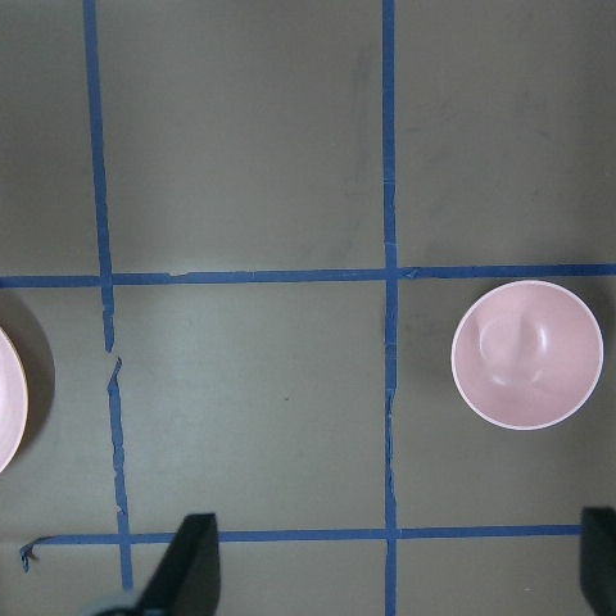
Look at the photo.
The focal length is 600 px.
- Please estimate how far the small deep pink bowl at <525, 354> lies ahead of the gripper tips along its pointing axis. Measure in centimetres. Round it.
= 36
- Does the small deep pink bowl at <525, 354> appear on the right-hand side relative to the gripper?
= yes
